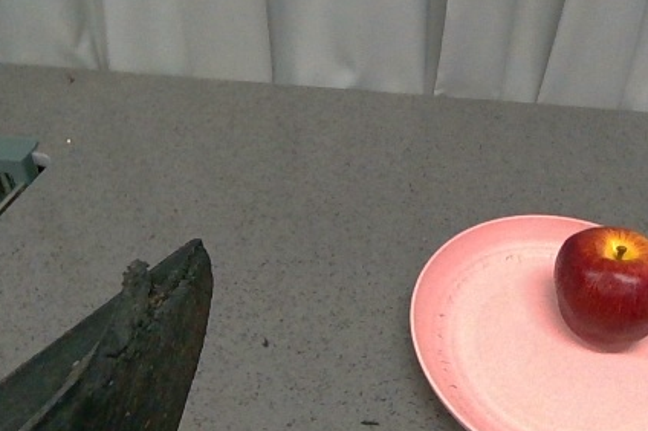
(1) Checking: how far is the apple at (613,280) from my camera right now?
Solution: Around 398 millimetres
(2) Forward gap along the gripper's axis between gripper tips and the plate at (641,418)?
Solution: Around 171 millimetres
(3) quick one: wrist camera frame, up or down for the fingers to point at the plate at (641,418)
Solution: Down
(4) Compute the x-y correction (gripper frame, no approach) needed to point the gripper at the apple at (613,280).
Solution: Right 127 millimetres / down 205 millimetres
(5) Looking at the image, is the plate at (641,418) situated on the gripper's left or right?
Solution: Right
